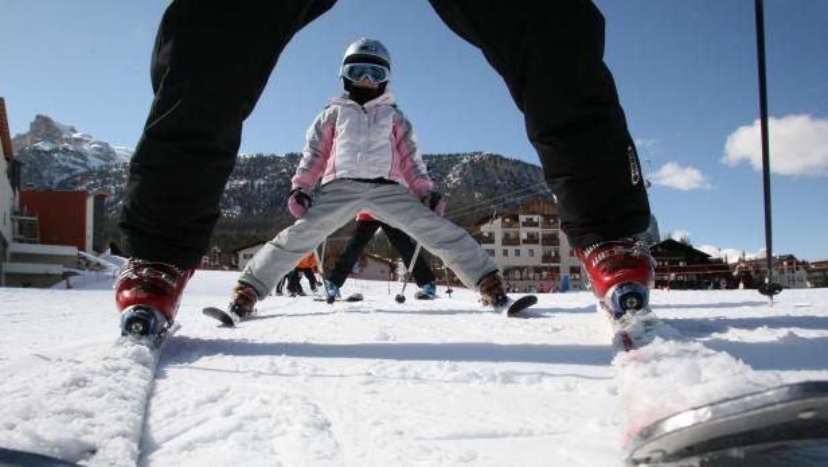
[INFO] camera-to-white ski jacket distance: 309 centimeters
[INFO] the gray ski pants overall length: 100 centimeters
